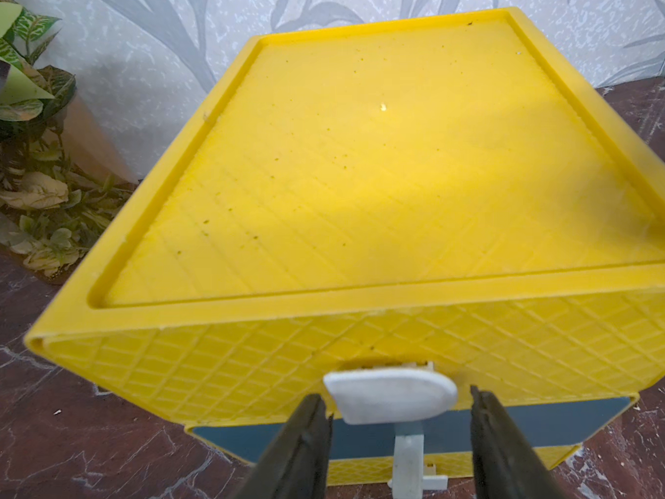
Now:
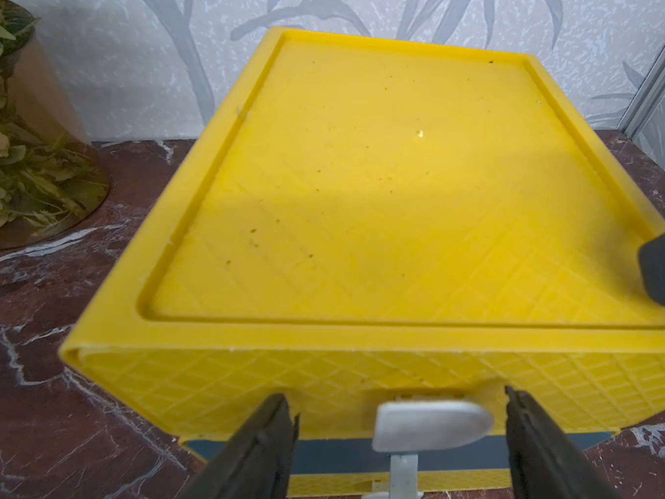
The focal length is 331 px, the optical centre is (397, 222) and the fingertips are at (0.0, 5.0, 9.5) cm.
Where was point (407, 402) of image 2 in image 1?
[352, 371]
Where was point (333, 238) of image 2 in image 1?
[281, 217]
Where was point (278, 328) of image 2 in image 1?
[211, 303]
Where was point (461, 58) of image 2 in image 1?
[438, 26]
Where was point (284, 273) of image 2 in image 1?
[230, 255]
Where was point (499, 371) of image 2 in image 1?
[449, 331]
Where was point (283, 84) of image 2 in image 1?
[255, 86]
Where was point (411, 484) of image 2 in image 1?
[412, 461]
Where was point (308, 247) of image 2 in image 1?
[255, 230]
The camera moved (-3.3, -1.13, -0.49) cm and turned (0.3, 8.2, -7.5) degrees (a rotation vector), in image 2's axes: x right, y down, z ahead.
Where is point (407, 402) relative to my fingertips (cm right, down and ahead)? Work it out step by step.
Match in image 1: (352, 371)
Lens distortion: small
Corrected for the turn = (352, 371) rotated by (-0.3, -8.2, 7.5) degrees = (282, 368)
Disparity in x = 282 - 407 = -125 px
Pixels from centre = 282 - 397 = -115 px
Depth = (focal length * move right - pixels from centre * move ahead) / disparity = (331 * (-3.3) - (-115) * (-0.49)) / (-125) = (-1092.3 - 56.35) / (-125) = -1148.65 / (-125) = 9.2 cm
Right of the camera ≈ 0.3 cm
Down from the camera ≈ 4.7 cm
Offset = (right, down, depth) - fingertips = (0.3, 4.7, 9.2) - (0.0, 5.0, 9.5) = (0.3, -0.3, -0.3) cm
Is that point where the fingertips would close? yes
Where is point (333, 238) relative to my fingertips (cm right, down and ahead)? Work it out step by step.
Match in image 1: (281, 217)
Lens distortion: small
Corrected for the turn = (281, 217) rotated by (-0.3, -8.2, 7.5) degrees = (226, 199)
Disparity in x = 226 - 333 = -107 px
Pixels from centre = 226 - 397 = -171 px
Depth = (focal length * move right - pixels from centre * move ahead) / disparity = (331 * (-3.3) - (-171) * (-0.49)) / (-107) = (-1092.3 - 83.79) / (-107) = -1176.09 / (-107) = 11.0 cm
Right of the camera = (x - centre x) * depth / focal length = (333 - 397) * 11.0 / 331 = -2.1 cm
Down from the camera = (y - centre y) * depth / focal length = (238 - 222) * 11.0 / 331 = 0.5 cm
Offset = (right, down, depth) - fingertips = (-2.1, 0.5, 11.0) - (0.0, 5.0, 9.5) = (-2.1, -4.5, 1.5) cm
Is that point where the fingertips would close? no
